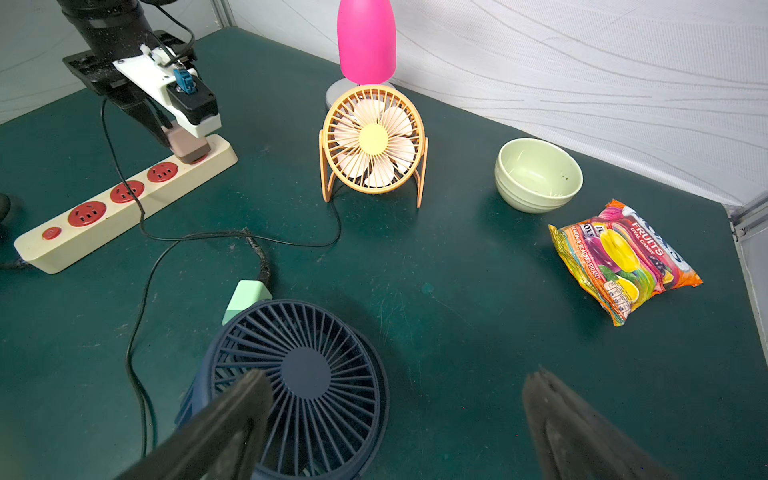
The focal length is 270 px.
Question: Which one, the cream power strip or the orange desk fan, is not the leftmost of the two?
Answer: the orange desk fan

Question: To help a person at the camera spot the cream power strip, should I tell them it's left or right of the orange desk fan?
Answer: left

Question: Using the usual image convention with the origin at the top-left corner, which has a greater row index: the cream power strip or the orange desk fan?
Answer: the cream power strip

